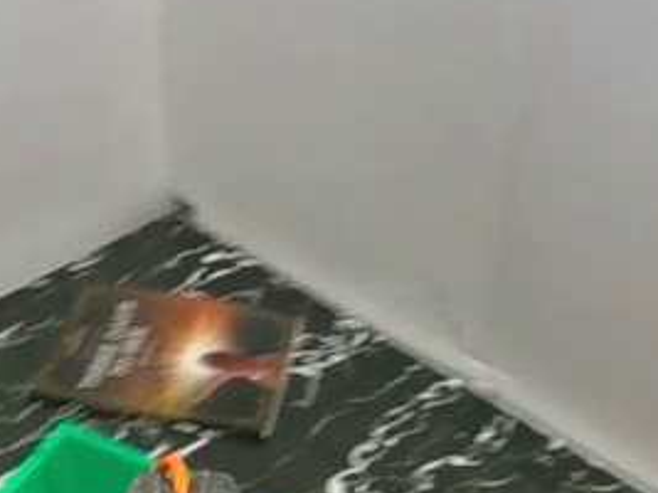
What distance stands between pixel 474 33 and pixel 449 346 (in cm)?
27.6

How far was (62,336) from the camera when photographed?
37.71 inches

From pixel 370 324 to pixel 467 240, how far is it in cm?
13.7

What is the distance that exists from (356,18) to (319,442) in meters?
0.349

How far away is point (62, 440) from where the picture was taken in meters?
0.740

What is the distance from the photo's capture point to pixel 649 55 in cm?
75.1

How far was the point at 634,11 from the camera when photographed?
29.43 inches

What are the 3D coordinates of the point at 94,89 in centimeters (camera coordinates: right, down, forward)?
(-22.8, -15.0, 104.1)

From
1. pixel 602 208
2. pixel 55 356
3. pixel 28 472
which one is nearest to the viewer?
pixel 28 472

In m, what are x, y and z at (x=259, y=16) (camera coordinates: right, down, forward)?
(-0.064, -0.203, 0.981)

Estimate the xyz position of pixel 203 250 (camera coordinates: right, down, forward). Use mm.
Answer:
(-129, 5, 1087)

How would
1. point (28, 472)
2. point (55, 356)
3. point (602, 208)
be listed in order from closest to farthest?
point (28, 472), point (602, 208), point (55, 356)

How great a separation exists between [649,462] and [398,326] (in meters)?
0.251

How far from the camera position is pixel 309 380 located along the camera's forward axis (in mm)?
930

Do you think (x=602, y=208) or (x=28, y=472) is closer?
(x=28, y=472)

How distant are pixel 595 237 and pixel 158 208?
1.667ft

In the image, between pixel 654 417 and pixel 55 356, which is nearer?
pixel 654 417

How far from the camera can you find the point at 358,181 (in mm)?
976

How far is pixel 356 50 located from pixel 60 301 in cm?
36.0

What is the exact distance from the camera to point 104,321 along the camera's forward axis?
3.166ft

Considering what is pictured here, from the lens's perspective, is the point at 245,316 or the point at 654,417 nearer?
the point at 654,417

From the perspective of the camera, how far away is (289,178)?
1.036 metres

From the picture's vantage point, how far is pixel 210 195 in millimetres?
1127
